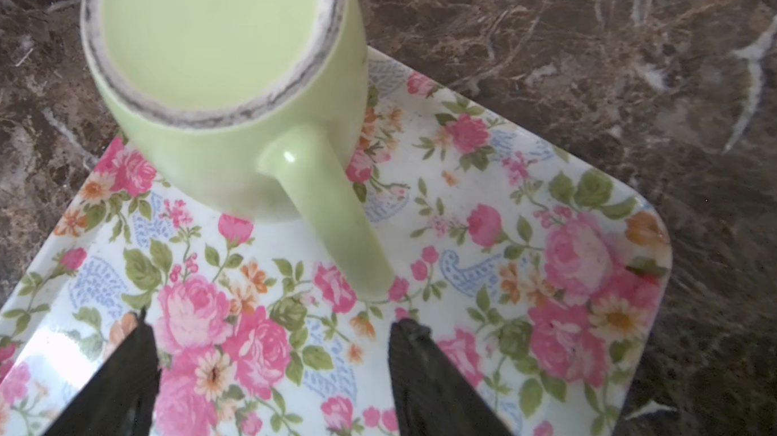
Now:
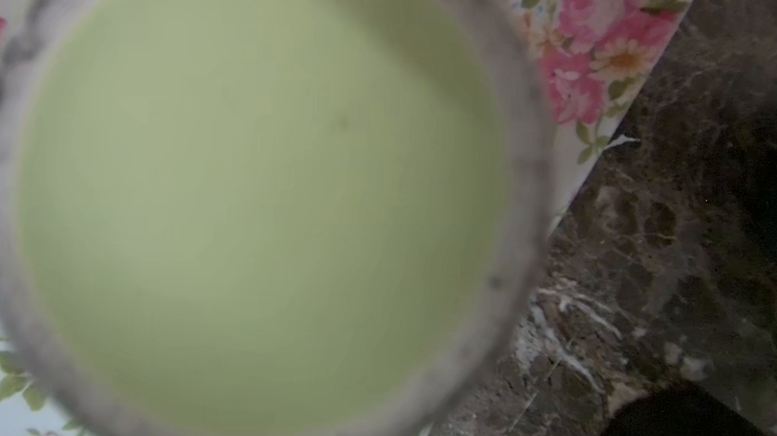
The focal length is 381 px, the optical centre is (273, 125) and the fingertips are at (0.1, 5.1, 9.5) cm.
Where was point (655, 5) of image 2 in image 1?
[638, 266]
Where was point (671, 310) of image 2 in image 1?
out of view
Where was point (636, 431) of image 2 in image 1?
out of view
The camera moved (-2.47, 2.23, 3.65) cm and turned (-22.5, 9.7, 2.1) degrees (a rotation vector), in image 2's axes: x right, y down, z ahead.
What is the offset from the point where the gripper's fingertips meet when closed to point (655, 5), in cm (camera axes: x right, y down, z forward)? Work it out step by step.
Same point in image 1: (638, 266)
Lens distortion: small
Corrected for the turn = (638, 266) rotated by (22.5, -9.7, -2.1) degrees = (518, 93)
Disparity in x = 518 - 655 = -137 px
Pixels from centre = 518 - 273 = 245 px
Depth = (focal length * move right - pixels from centre * move ahead) / disparity = (381 * (-2.47) - 245 * 3.65) / (-137) = (-941.07 - 894.25) / (-137) = -1835.32 / (-137) = 13.4 cm
Right of the camera ~ 13.5 cm
Down from the camera ~ -3.9 cm
From the fingertips = (right, down, depth) - fingertips = (13.5, -3.9, 13.4) - (0.1, 5.1, 9.5) = (13.4, -9.0, 3.9) cm
Would closing now pinch that exact spot? no
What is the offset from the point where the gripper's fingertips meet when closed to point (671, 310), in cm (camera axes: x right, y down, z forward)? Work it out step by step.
Same point in image 1: out of view, so can't triangulate
Depth by eye ~ 16.7 cm
Right of the camera ~ 17.5 cm
Down from the camera ~ 7.6 cm
From the fingertips = (right, down, depth) - fingertips = (17.5, 7.6, 16.7) - (0.1, 5.1, 9.5) = (17.4, 2.5, 7.2) cm
Would closing now pinch that exact spot? no
